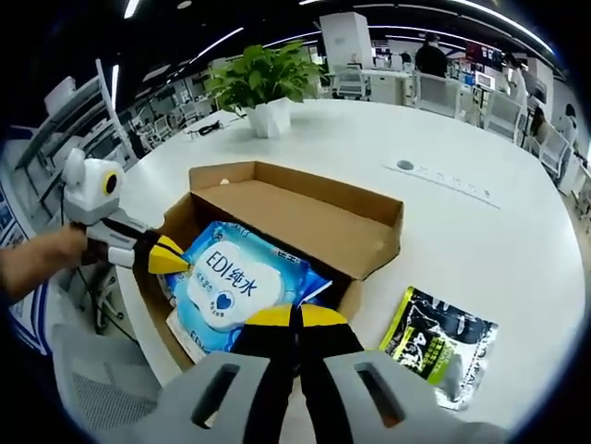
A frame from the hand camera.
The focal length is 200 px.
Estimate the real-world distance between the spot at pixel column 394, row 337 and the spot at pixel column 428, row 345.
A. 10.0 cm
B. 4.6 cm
B
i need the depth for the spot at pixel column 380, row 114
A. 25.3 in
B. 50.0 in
A
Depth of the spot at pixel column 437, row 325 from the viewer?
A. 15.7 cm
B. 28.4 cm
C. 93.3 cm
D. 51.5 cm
A
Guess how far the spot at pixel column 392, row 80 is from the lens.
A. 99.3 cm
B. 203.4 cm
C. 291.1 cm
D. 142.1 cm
B
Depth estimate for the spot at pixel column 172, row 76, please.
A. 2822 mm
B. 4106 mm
B
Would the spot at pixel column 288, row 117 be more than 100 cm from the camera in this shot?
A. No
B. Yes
A
